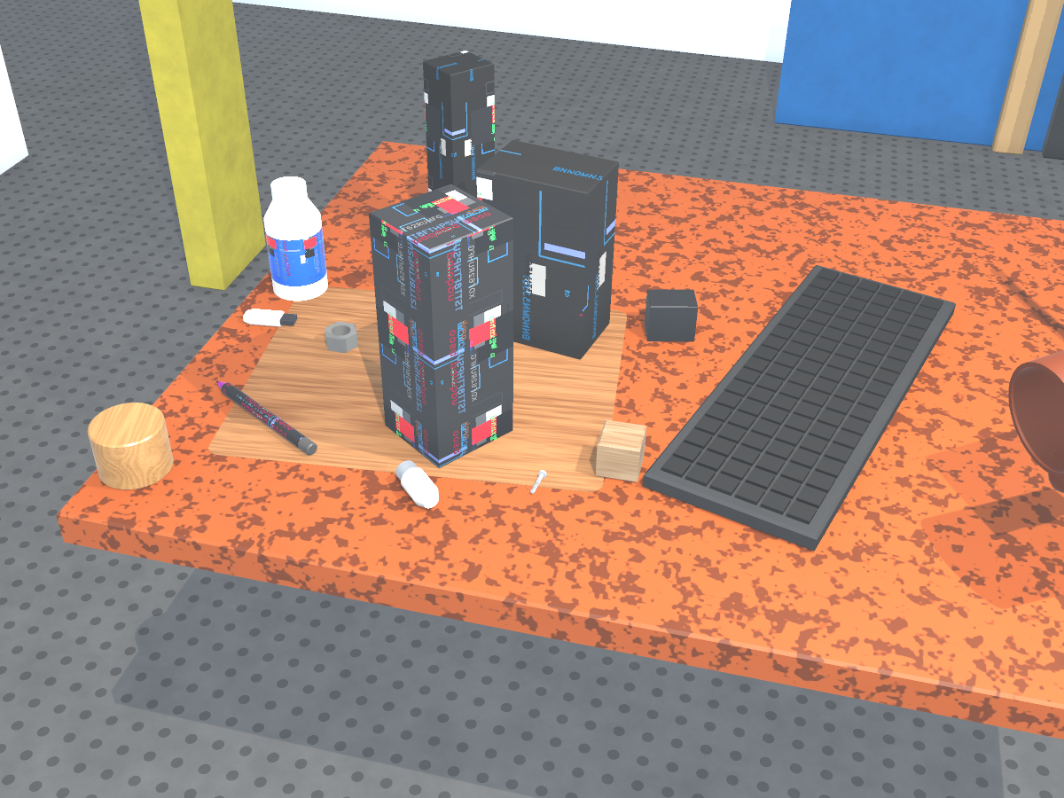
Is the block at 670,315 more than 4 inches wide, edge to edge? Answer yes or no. no
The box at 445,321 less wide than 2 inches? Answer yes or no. no
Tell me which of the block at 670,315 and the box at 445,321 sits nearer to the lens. The box sits closer.
